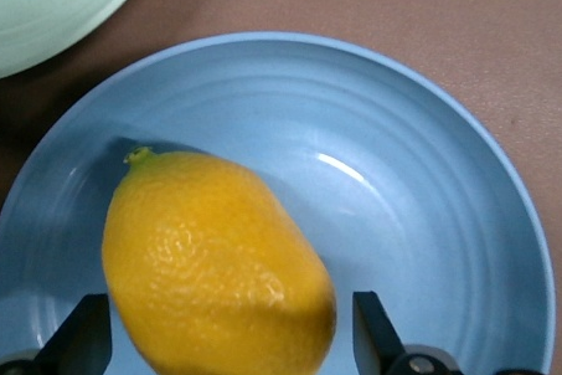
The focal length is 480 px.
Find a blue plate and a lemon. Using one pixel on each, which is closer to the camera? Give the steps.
Blue plate: at (422, 176), depth ≈ 16.8 cm
Lemon: at (218, 276), depth ≈ 12.4 cm
Comparison: 12.4 < 16.8
Answer: lemon
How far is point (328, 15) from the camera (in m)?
0.18
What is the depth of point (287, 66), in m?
0.16
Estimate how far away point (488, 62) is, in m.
0.18
